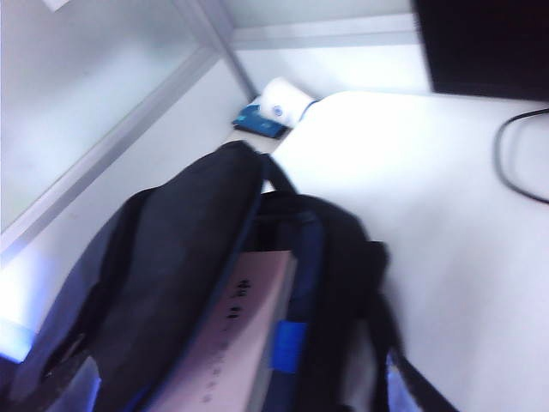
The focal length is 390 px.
Relative to where the backpack near (180, 241) is in the frame, is the book near (250, 317) up or down?

down

Is the gripper to the right or left of the backpack near (180, 241) in the image?

right

